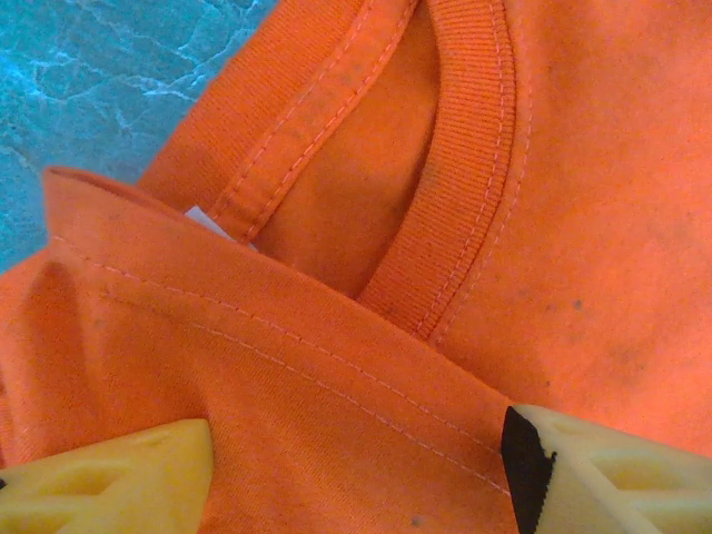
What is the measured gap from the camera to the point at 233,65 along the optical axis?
96mm

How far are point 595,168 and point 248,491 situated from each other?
111 millimetres

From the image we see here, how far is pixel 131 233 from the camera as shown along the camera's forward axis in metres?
0.079

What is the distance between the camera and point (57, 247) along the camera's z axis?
0.081 m

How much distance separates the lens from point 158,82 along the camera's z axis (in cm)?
10.1

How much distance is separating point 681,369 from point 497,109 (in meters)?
0.088

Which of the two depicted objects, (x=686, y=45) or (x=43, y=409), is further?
(x=686, y=45)

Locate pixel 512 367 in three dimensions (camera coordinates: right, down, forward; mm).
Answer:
(42, 26, 112)

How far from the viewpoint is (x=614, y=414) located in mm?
119

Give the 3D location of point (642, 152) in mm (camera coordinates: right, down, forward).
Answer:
(74, -29, 110)

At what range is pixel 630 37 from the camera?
0.346 feet

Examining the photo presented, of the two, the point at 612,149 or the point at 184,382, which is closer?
the point at 184,382

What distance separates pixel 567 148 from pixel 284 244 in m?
0.072

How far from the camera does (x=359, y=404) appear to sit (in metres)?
0.088

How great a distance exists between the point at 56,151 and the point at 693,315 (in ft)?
0.546

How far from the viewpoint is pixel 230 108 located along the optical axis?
0.096 meters

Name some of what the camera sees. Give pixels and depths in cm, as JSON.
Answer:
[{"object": "ribbed collar", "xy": [467, 168], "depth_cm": 10.2}]
